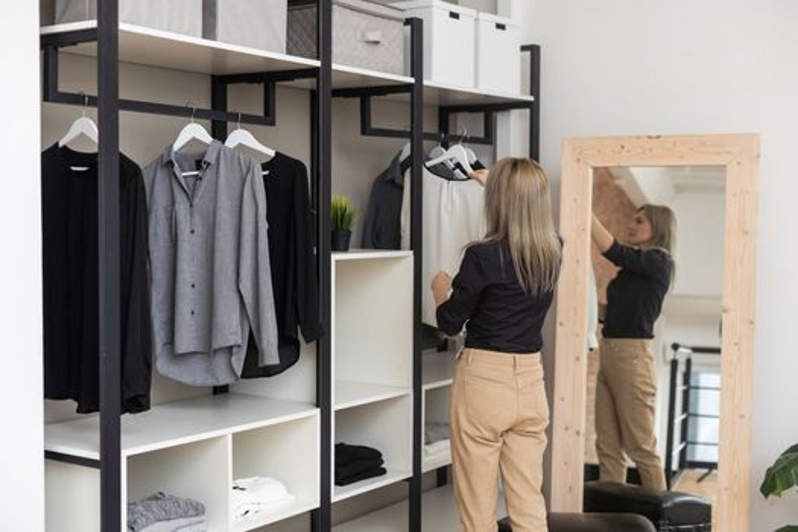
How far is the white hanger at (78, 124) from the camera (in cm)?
311.7
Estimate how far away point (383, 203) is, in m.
4.46
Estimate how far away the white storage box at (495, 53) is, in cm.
461.7
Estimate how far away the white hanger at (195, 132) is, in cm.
340.2
